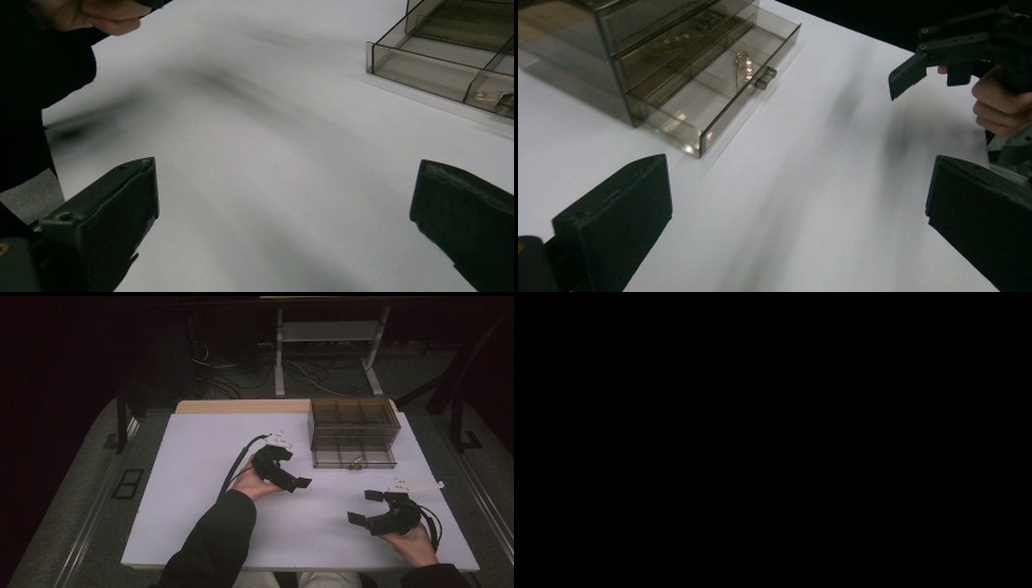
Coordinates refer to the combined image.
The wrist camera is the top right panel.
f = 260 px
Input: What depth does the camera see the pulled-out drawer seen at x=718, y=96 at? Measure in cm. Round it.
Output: Depth: 28cm.
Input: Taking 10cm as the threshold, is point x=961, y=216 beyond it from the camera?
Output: Nope.
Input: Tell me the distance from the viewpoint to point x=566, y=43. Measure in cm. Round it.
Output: Maybe 19cm.
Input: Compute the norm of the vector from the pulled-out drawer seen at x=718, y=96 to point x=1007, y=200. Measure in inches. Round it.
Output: It comes to 10in.
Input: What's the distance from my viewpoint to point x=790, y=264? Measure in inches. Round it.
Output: Estimated at 7in.
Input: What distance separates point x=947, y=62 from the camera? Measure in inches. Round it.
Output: Maybe 9in.
